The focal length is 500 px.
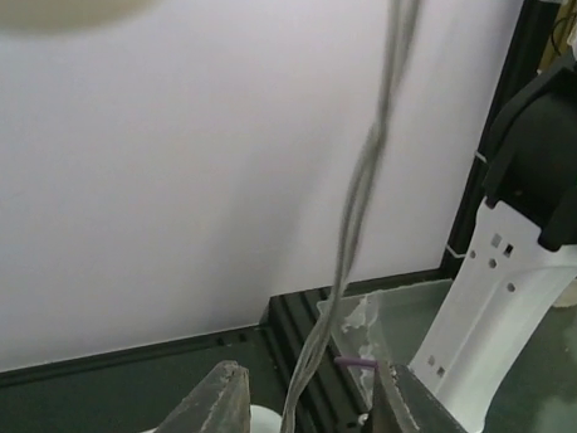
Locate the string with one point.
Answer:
(360, 189)

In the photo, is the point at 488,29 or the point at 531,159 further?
the point at 488,29

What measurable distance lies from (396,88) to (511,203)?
321 millimetres

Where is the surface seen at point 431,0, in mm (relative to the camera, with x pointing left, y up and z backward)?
(-158, 238, -535)

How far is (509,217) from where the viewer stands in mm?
296

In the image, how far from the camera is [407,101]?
600mm

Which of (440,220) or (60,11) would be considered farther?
(440,220)

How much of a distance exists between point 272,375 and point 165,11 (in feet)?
1.46

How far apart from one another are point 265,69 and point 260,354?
1.136 feet

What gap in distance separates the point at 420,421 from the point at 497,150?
0.886ft

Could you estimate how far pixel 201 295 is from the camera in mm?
659

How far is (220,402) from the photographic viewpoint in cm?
7.3

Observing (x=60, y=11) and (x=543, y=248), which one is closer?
(x=543, y=248)

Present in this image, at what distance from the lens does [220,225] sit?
60.9 centimetres

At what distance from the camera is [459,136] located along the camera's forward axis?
2.162ft

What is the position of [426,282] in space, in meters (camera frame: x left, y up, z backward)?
(-0.213, -0.102, -0.752)

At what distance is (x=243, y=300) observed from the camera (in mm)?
690

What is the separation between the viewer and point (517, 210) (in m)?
0.29
